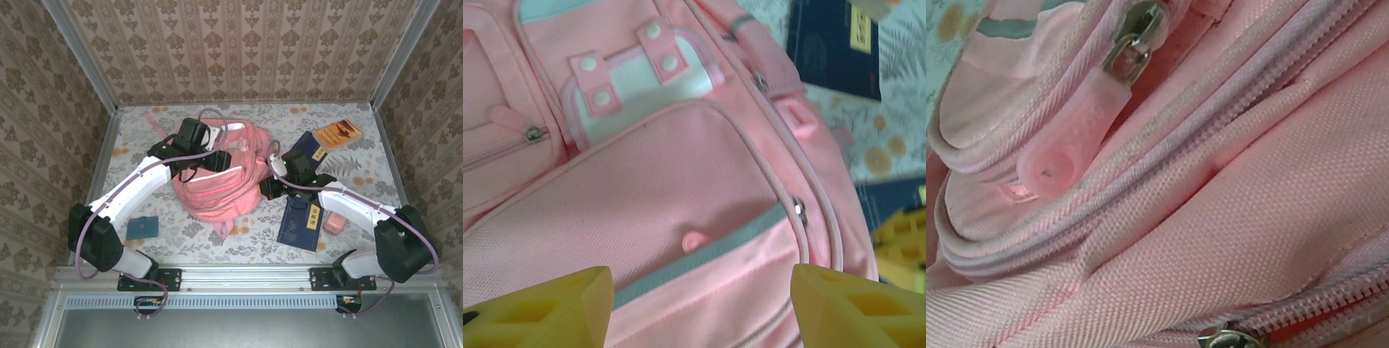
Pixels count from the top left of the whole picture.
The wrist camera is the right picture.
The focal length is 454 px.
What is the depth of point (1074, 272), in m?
0.086
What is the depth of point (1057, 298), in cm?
8.6
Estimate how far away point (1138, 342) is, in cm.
9.5
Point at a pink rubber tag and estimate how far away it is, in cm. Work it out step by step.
Position in the image: (1072, 138)
Opposite edges: (1030, 189), (1119, 82)
Span in the image = √((1119 − 1030)² + (189 − 82)²) = 139 px
True span ≈ 2.9 cm
Distance = focal length × true span ÷ span in the image = 454 × 2.9 ÷ 139 = 9.5 cm
